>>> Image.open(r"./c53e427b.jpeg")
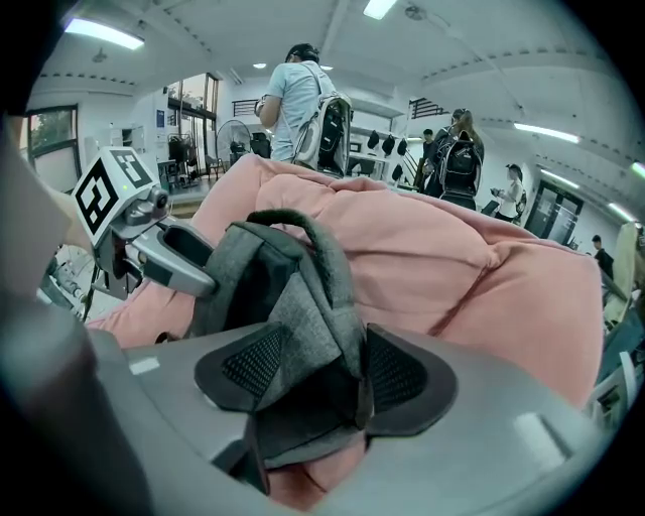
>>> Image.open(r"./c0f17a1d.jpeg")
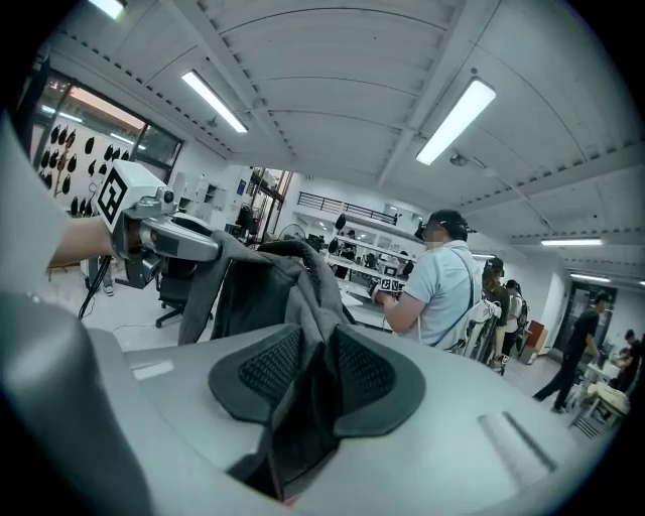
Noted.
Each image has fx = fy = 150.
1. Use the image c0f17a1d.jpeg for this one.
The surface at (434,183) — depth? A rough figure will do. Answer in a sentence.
The distance between the lens and the surface at (434,183) is 2281 mm.
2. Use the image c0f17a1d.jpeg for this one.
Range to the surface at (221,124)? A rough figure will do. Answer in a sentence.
The z-distance from the camera to the surface at (221,124) is 2051 mm.
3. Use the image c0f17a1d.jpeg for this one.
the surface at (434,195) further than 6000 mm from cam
no
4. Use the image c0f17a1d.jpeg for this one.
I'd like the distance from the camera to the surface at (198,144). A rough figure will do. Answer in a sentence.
The distance between the lens and the surface at (198,144) is 2340 mm.
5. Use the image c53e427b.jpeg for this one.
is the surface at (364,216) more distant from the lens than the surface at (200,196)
no
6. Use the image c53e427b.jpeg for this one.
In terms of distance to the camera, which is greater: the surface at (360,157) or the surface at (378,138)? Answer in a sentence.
Between the surface at (360,157) and the surface at (378,138), the one lying at greater depth is the surface at (360,157).
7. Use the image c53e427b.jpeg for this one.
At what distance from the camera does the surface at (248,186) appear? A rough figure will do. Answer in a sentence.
The range from the camera to the surface at (248,186) is 313 mm.
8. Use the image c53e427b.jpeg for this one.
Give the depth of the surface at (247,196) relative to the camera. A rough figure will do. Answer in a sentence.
From the lens, the surface at (247,196) is about 311 mm away.
